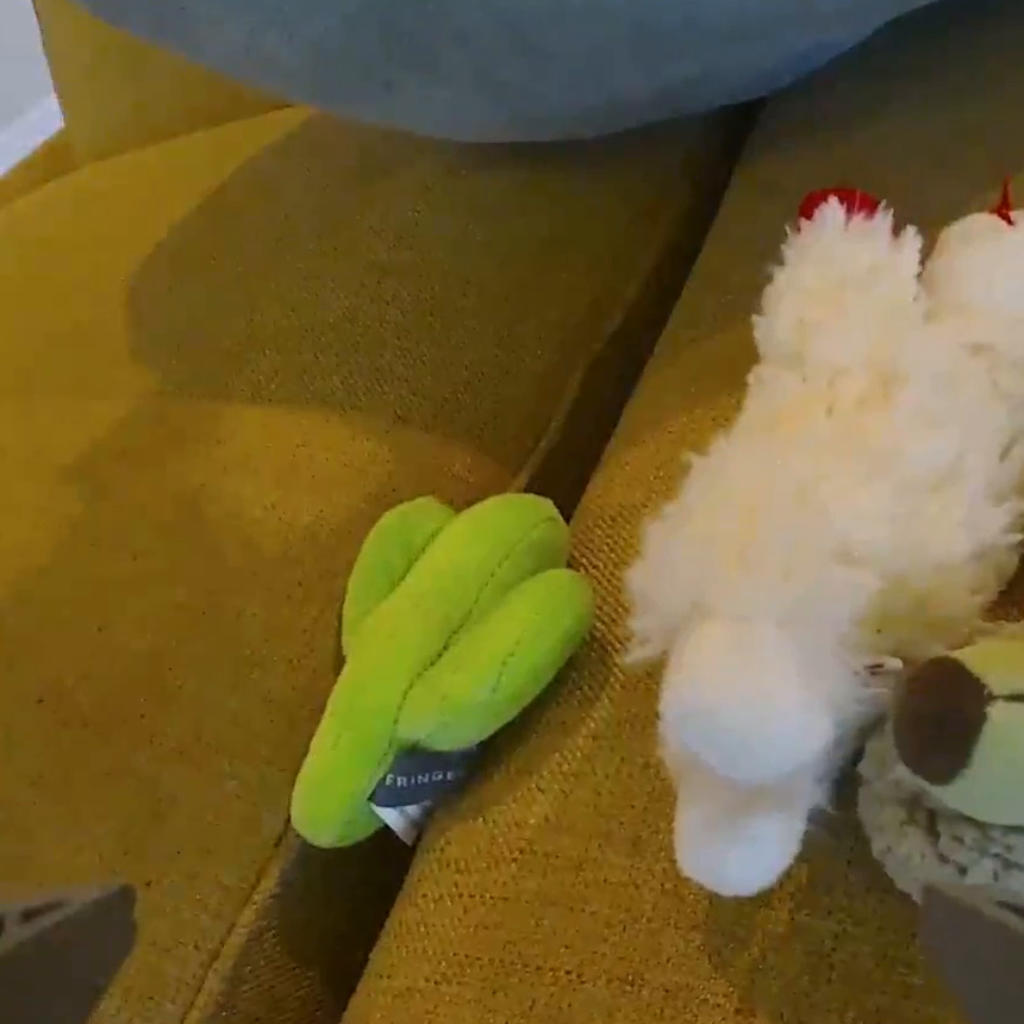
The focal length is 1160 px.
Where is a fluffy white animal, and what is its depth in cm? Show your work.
Location: (934, 404)
Endpoints: (696, 458), (990, 601)
Size in pixels = √((990 - 696)² + (601 - 458)²) = 327 px
Real size ≈ 5.8 cm
Depth = focal length × real size / size in pixels = 1160 × 5.8 / 327 = 20.6 cm
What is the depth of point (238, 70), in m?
0.422
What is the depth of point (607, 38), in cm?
36.1
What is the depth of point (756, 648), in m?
0.177
